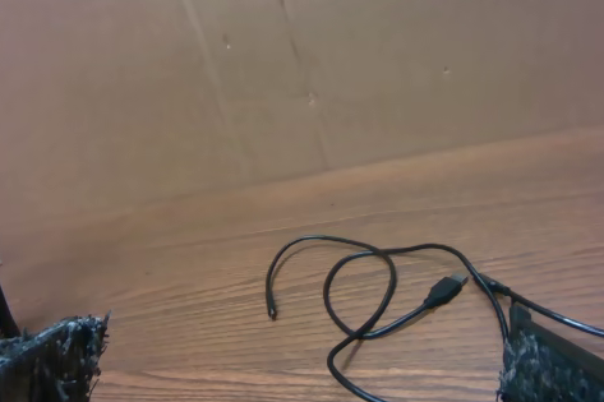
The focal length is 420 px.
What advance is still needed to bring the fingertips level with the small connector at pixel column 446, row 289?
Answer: 20.8 cm.
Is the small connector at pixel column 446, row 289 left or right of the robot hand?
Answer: Right.
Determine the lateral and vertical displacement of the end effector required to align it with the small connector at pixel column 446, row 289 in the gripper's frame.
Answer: Right by 11.6 cm and down by 15.0 cm.
